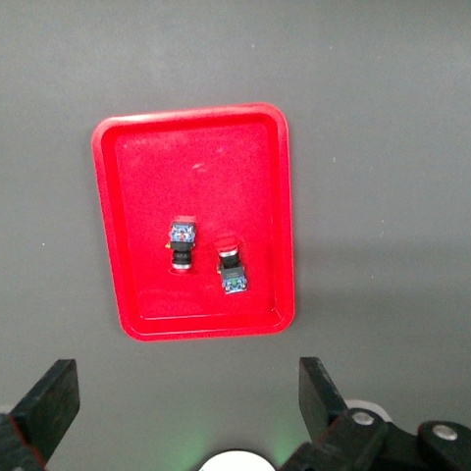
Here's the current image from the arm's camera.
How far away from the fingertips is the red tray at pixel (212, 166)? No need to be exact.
16 in.

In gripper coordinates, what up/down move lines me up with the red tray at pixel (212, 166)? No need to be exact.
Up by 5 in.

